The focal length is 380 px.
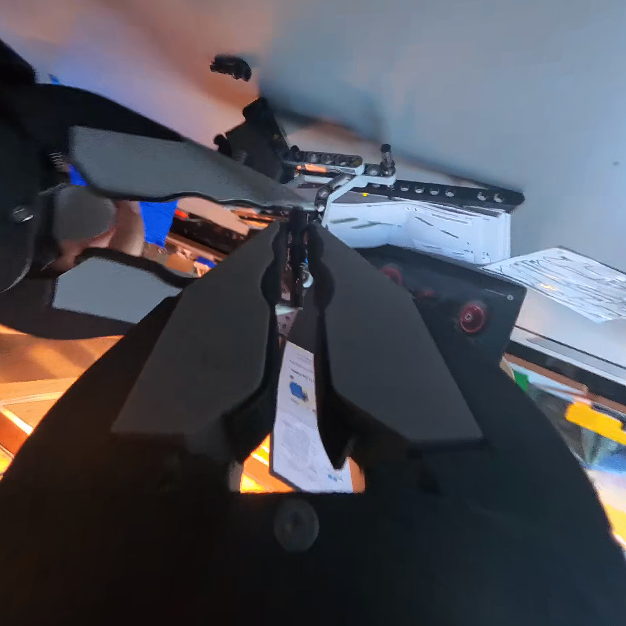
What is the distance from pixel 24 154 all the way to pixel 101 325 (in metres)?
0.070

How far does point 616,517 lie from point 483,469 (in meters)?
7.123

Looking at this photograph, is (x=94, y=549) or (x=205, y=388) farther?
(x=205, y=388)

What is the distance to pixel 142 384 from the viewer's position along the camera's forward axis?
7.5cm

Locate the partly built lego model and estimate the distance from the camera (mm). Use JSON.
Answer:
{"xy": [340, 173], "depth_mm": 194}

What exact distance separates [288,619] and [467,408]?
0.044 m

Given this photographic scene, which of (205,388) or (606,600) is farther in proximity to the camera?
(205,388)

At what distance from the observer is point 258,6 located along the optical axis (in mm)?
128

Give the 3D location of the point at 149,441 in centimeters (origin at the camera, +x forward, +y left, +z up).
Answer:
(6.6, 2.8, -2.1)

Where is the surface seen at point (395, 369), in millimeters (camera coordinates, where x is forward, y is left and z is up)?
(80, -17, -10)

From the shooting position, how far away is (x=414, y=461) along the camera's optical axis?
0.066 m

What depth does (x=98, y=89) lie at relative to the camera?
28.5 centimetres

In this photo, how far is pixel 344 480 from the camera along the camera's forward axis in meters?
0.676

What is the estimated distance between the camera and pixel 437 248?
34.1cm

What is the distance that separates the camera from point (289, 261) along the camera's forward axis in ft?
0.440

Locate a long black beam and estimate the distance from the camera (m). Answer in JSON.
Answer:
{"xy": [457, 192], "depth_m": 0.197}

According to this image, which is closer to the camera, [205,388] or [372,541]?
[372,541]

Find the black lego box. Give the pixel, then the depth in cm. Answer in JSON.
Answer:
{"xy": [471, 316], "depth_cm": 36.5}

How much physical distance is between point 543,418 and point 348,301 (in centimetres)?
4.5

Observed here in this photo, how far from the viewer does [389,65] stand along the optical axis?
0.134 meters

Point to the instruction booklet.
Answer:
[418,226]
